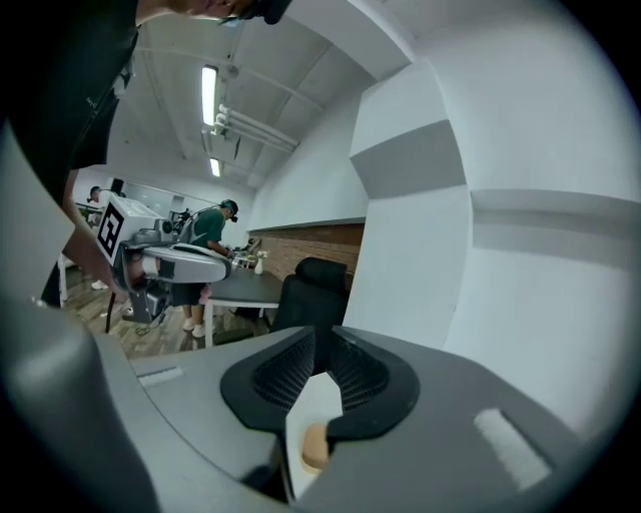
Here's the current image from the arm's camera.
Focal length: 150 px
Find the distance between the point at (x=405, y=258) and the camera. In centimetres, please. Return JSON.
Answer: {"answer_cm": 48.9}
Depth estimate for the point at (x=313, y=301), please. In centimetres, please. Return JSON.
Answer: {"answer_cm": 87.7}
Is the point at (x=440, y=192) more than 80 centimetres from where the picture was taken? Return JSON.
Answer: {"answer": false}
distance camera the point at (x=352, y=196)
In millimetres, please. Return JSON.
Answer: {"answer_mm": 857}
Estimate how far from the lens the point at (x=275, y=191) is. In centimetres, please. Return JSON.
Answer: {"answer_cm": 253.7}
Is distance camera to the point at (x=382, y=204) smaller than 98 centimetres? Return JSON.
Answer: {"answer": true}
